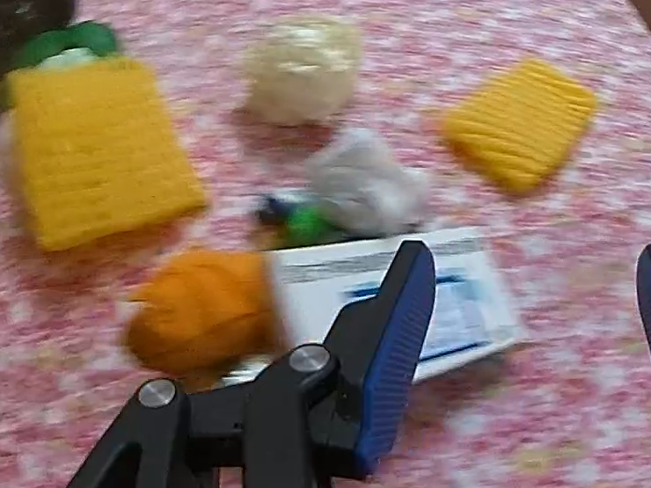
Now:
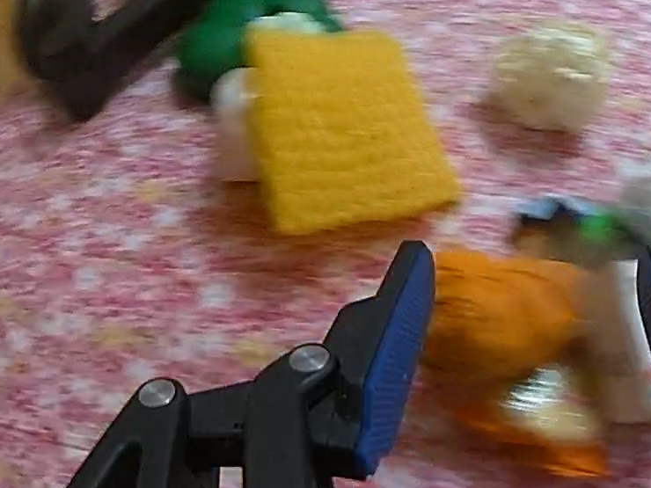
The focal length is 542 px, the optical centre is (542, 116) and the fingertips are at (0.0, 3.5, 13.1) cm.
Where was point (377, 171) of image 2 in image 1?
[120, 185]
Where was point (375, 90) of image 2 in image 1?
[121, 110]
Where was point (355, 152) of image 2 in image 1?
[101, 170]
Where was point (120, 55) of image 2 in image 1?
out of view
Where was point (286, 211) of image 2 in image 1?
[43, 230]
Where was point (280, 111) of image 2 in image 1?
[32, 142]
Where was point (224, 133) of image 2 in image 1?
[5, 168]
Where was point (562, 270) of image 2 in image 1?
[245, 261]
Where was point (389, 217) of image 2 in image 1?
[136, 226]
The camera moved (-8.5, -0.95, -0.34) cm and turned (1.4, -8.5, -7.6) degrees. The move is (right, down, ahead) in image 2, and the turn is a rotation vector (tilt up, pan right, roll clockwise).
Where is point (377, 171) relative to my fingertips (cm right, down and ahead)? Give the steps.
Match in image 1: (120, 185)
Lens distortion: too large to triangulate
Estimated depth ≈ 19.5 cm
Right of the camera ≈ -6.2 cm
Down from the camera ≈ 2.1 cm
Offset = (right, down, depth) - fingertips = (-6.2, 2.1, 19.5) - (0.0, 3.5, 13.1) = (-6.2, -1.4, 6.4) cm
Between the fingers? no
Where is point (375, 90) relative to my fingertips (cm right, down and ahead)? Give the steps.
Match in image 1: (121, 110)
Lens distortion: too large to triangulate
Estimated depth ≈ 20.8 cm
Right of the camera ≈ -6.6 cm
Down from the camera ≈ -1.0 cm
Offset = (right, down, depth) - fingertips = (-6.6, -1.0, 20.8) - (0.0, 3.5, 13.1) = (-6.6, -4.5, 7.7) cm
Between the fingers? no
